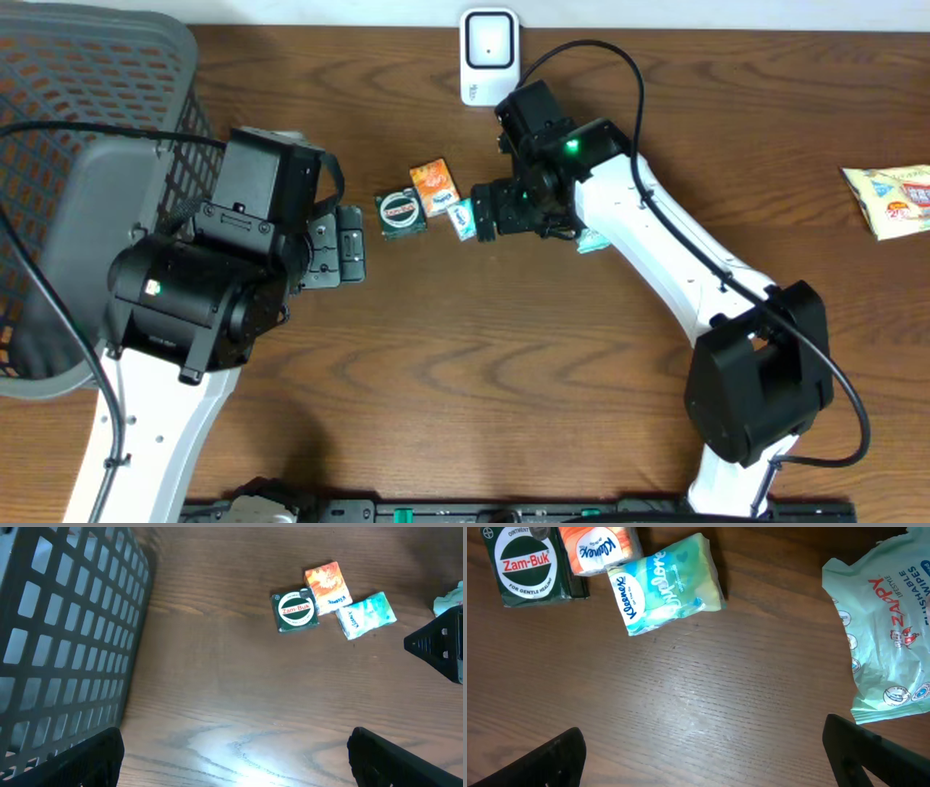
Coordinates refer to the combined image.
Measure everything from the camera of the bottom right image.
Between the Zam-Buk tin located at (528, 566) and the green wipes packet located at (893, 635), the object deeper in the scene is the Zam-Buk tin.
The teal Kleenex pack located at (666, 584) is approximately 1.7 inches in width.
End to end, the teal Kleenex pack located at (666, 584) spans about 2.9 inches.
